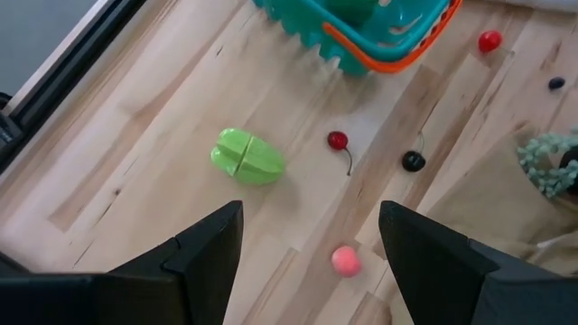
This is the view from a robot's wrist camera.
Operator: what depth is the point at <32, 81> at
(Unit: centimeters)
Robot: 33.1 centimeters
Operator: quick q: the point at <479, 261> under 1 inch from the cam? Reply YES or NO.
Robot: NO
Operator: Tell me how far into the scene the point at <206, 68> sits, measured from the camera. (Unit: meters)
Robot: 0.347 meters
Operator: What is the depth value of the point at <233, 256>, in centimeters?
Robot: 9.2 centimeters
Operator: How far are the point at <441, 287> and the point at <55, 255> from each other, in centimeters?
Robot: 38.3 centimeters
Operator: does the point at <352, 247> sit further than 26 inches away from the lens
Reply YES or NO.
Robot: NO
